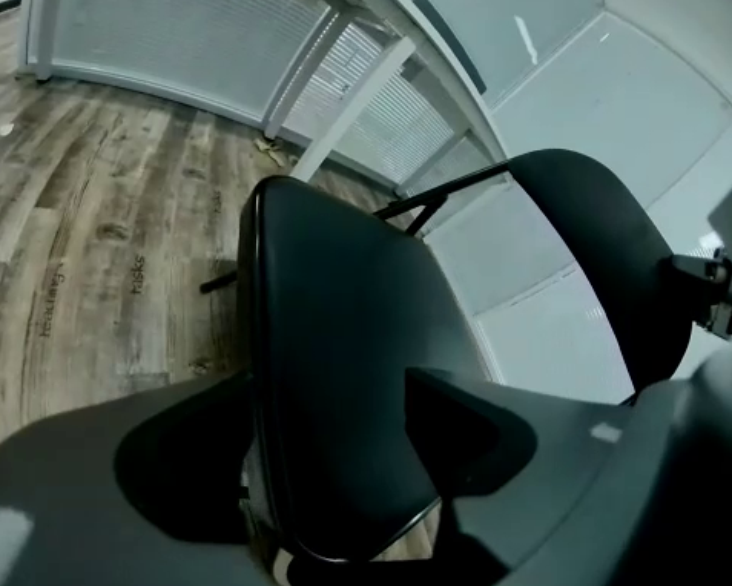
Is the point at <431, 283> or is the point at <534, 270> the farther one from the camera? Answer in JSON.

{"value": "point at <534, 270>"}

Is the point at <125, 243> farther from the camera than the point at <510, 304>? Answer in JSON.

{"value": false}

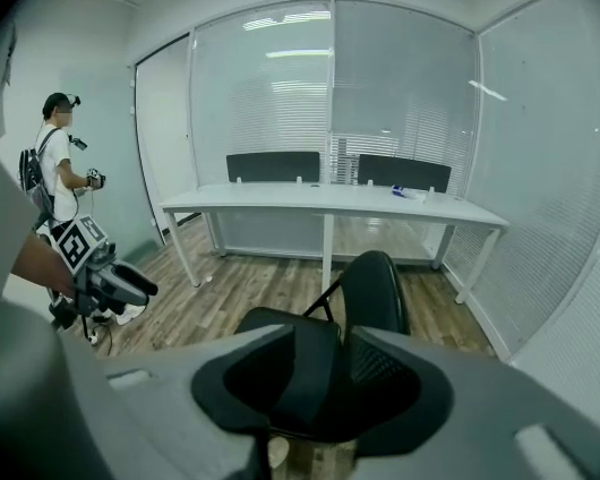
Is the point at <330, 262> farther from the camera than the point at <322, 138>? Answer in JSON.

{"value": false}

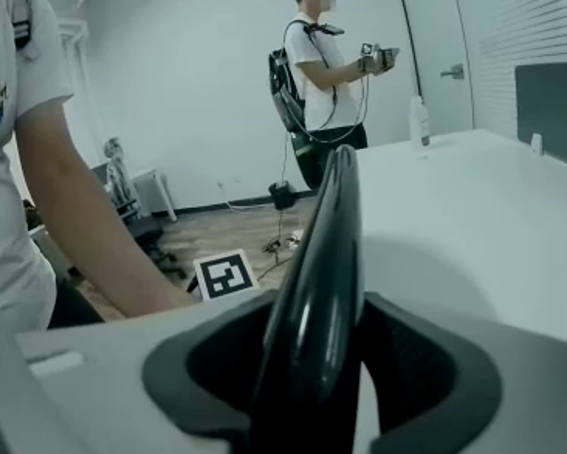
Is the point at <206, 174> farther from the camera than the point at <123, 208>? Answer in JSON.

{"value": true}

